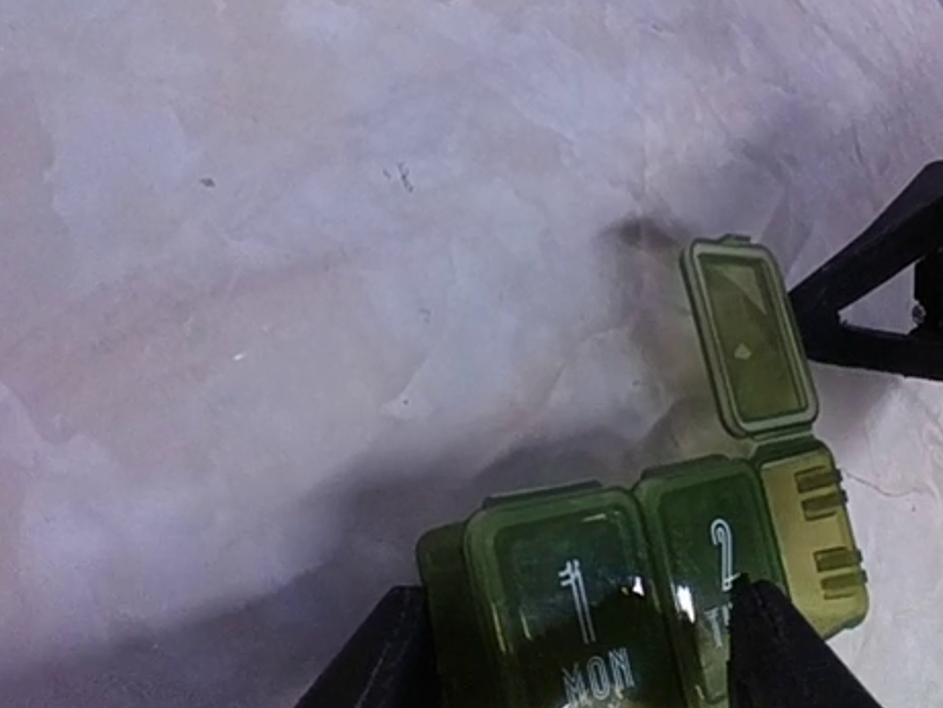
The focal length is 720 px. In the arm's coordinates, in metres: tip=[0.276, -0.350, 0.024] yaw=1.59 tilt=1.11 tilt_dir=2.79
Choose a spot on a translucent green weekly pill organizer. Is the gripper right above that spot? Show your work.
Translucent green weekly pill organizer: at (577, 596)
Where the gripper would land: (582, 616)
Error right in the picture ≈ -0.006 m
Error up in the picture ≈ 0.003 m
Picture right, in the arm's axes = (cos(yaw), sin(yaw)) = (cos(1.59), sin(1.59)) = (-0.019, 1.000)
Picture up, in the arm's axes = (-sin(yaw), cos(yaw)) = (-1.000, -0.019)
Move = error right × picture right + error up × picture up = -0.006 × (-0.019, 1.000) + 0.003 × (-1.000, -0.019) = (-0.003, -0.006) m
Target = tip + move = (0.276, -0.350) + (-0.003, -0.006) = (0.273, -0.356) m
Length of the move = √((-0.003)² + (-0.006)²) = 0.007 m
Lined up (within 0.02 m)? 0.007 < 0.02, so yes
